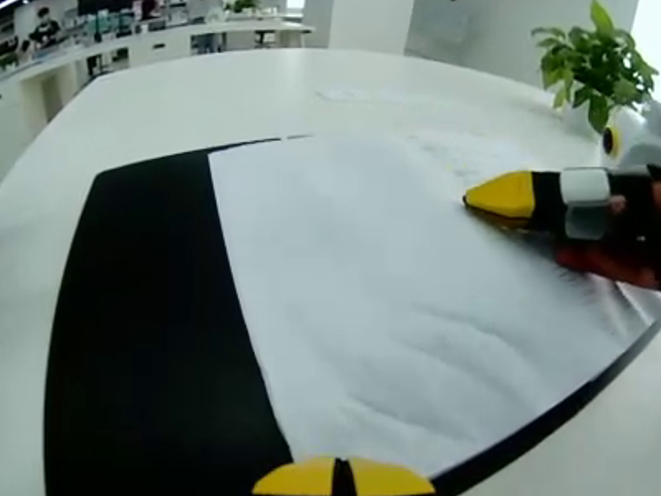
[request] how far is it the surface at x=382, y=10 to the surface at x=238, y=108
Roughly is fine.
[reply] 2749 mm.
[request] what is distance between the surface at x=551, y=415 and the surface at x=516, y=50
Roughly is fine.
[reply] 3044 mm.
[request] What's the depth to the surface at x=582, y=321? Roughly is fine.
[reply] 170 mm.
[request] Looking at this photo, what's the depth of the surface at x=382, y=10? Roughly is fine.
[reply] 2401 mm.
[request] distance camera the surface at x=597, y=331
Roughly is fine.
[reply] 165 mm.
[request] Between the surface at x=597, y=331 and the surface at x=582, y=321, how far is it? Roughly is fine.
[reply] 13 mm.
[request] I'd like the distance from the camera to the surface at x=238, y=108. Roughly is fine.
[reply] 414 mm.
[request] How far does the camera sit from the surface at x=114, y=40? Roughly is fine.
[reply] 2017 mm.
